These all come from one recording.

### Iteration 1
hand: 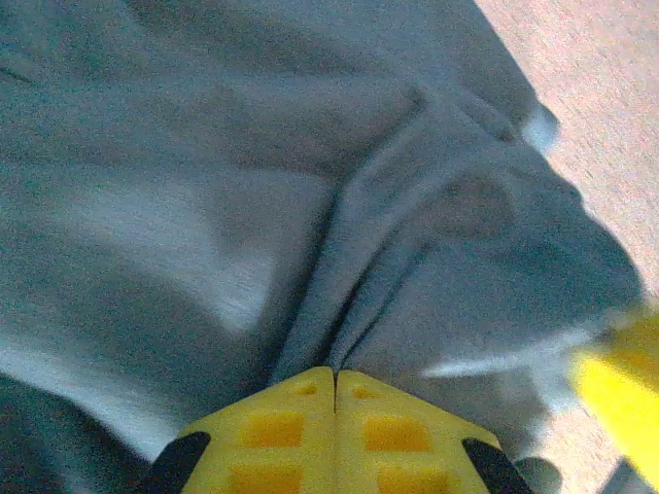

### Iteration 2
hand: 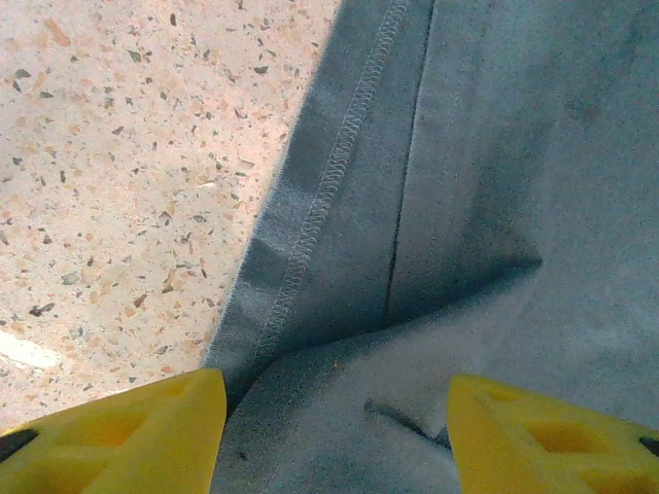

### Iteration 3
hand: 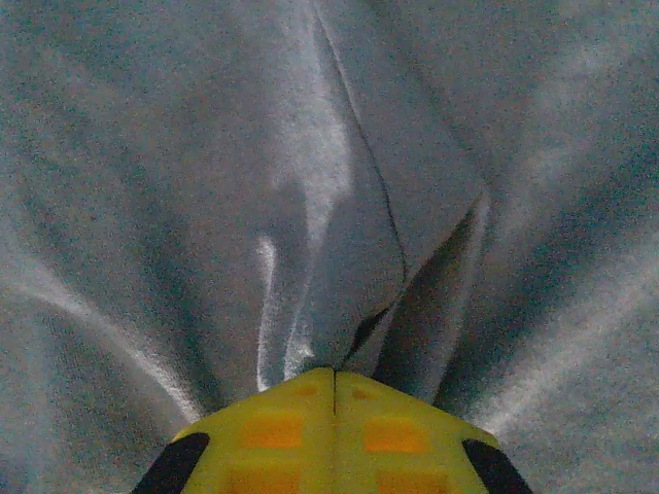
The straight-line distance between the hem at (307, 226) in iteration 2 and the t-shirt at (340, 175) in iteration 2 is 2.1 cm.
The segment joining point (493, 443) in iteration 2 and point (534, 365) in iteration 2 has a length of 12.8 cm.
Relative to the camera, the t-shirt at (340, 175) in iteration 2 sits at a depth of 14.0 cm.
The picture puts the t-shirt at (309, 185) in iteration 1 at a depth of 11.1 cm.
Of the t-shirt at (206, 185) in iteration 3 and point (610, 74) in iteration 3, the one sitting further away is the t-shirt at (206, 185) in iteration 3.
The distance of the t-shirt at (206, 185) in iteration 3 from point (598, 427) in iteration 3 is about 12.6 cm.
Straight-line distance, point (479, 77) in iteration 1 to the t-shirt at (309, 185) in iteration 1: 11.6 cm.
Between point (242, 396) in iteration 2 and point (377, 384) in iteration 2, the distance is 4.8 cm.
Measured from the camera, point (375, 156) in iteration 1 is 11.9 cm away.
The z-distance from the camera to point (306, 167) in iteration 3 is 11.3 cm.
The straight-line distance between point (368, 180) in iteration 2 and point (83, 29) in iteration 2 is 9.6 cm.
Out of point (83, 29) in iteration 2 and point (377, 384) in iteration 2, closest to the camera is point (83, 29) in iteration 2.
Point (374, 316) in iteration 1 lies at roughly 9.7 cm from the camera.
